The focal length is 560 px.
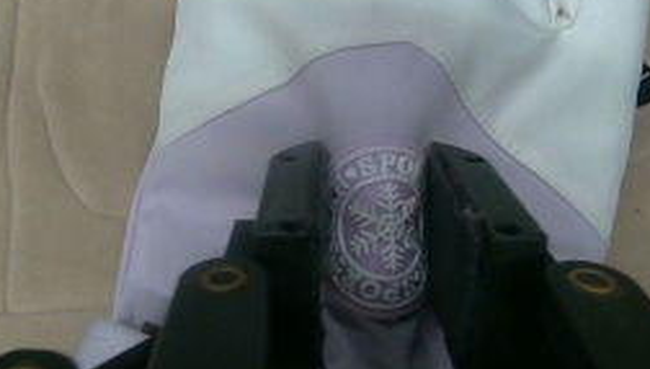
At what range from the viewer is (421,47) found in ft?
0.364

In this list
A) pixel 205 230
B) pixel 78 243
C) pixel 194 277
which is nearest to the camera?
pixel 194 277

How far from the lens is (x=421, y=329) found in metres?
0.098

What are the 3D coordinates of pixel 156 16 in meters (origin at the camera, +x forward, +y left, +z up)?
(0.166, 0.051, 0.050)

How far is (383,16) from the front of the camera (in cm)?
11.4

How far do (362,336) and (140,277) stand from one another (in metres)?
0.043

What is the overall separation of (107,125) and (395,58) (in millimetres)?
87

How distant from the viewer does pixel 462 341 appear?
80mm

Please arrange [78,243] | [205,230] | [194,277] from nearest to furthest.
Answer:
[194,277] < [205,230] < [78,243]

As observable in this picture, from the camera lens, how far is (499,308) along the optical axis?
7.6 cm

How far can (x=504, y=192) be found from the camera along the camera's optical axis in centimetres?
8.6

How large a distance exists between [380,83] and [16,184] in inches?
4.08

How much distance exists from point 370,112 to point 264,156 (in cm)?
2.2

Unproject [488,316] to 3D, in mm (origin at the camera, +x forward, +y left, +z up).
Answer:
(77, -22, -18)

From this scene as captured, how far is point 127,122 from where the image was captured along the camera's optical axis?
0.508 feet

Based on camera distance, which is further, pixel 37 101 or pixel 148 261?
pixel 37 101

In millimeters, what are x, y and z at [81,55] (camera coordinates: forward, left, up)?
(161, 71, 38)

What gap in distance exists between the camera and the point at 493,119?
0.113 meters

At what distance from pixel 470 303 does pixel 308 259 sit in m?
0.023

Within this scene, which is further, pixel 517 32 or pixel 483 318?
pixel 517 32

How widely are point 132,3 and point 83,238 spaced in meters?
0.073

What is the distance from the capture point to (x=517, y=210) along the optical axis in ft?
0.265

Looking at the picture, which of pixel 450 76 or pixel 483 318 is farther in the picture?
pixel 450 76
